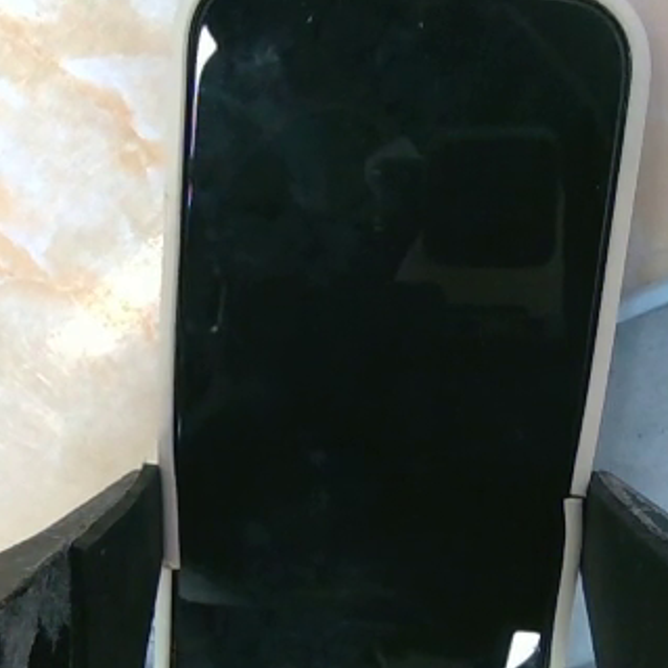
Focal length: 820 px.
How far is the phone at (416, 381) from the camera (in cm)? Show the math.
Physical size ≈ 7.4 cm
Edge pixels: (171, 364), (601, 394)
Size in the image = √((601 - 171)² + (394 - 364)²) = 431 px
Depth = focal length · physical size / size in the image = 820 · 7.4 / 431 = 14.1 cm
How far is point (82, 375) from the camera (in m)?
0.163
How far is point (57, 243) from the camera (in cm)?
15.4
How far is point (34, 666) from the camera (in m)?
0.095
